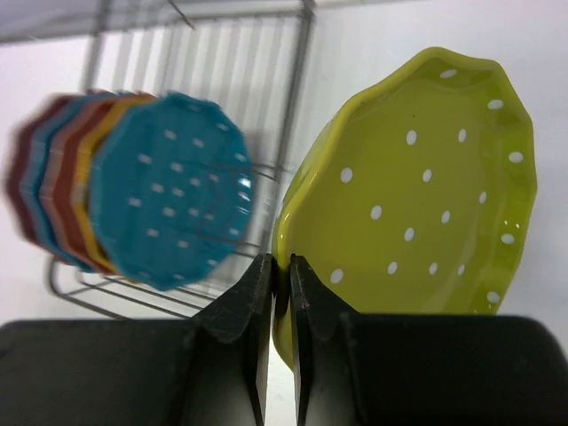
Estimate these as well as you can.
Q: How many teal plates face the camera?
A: One teal plate faces the camera.
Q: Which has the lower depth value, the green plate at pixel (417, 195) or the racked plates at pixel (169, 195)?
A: The green plate
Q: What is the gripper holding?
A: It is holding a yellow-green plate with white dots by its edge.
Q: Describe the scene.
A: A dark gripper is at the bottom of the view, with a yellow-green plate with white dots upright at its fingertips. To the left, a metal wire rack holds a row of colourful plates, with a teal dotted one in front. The surface beneath is white.
